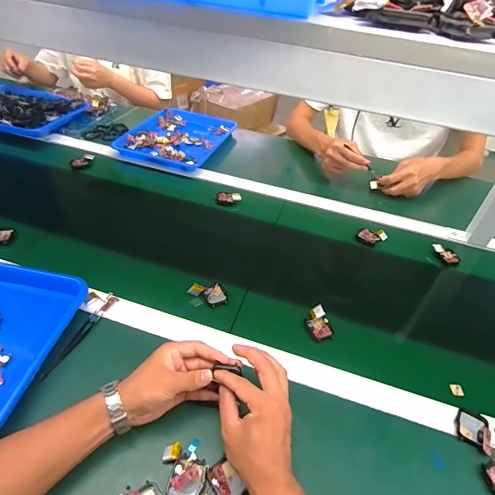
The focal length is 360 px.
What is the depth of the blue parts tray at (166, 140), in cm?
102.2
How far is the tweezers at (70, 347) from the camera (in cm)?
51.8
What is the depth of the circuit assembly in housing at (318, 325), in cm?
56.9
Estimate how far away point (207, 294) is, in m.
0.59
